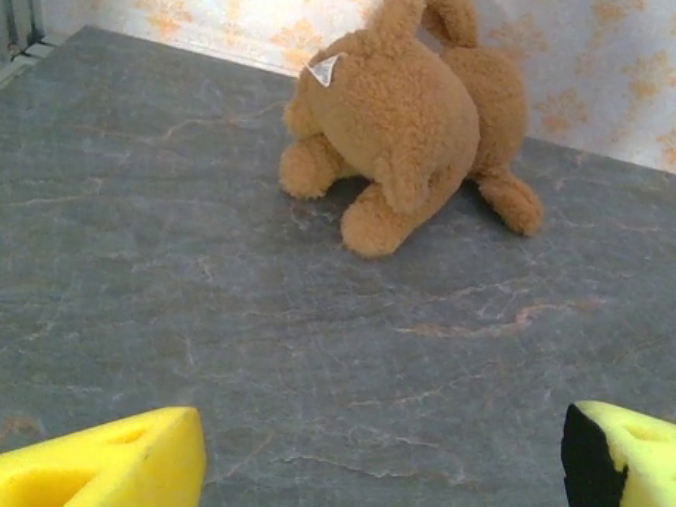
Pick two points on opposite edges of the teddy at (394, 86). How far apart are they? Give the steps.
True span: about 16.1 cm
Edges: (382, 0), (416, 228)
Span in the image = sqrt((416 - 382)^2 + (228 - 0)^2) = 231 px
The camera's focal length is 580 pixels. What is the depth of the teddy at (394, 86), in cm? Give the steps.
Distance from the camera = focal length * true span / span in the image = 580 * 16.1 / 231 = 40.4 cm
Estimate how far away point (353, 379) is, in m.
0.348
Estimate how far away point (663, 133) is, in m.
0.627
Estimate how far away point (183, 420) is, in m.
0.088
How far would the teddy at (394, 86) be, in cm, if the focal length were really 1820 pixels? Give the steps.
Distance from the camera = focal length * true span / span in the image = 1820 * 16.1 / 231 = 126.8 cm
